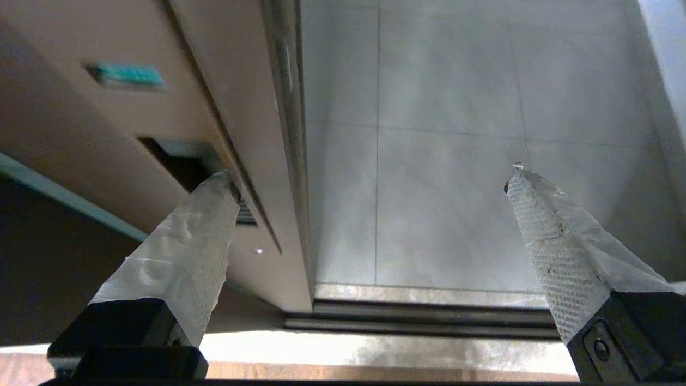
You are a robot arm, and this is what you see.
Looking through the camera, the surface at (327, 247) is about 118 centimeters away.
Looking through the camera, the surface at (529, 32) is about 154 centimeters away.
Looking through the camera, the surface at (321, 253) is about 118 centimeters away.
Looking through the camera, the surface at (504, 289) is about 116 centimeters away.
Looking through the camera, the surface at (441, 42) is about 148 centimeters away.
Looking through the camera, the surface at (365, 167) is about 128 centimeters away.
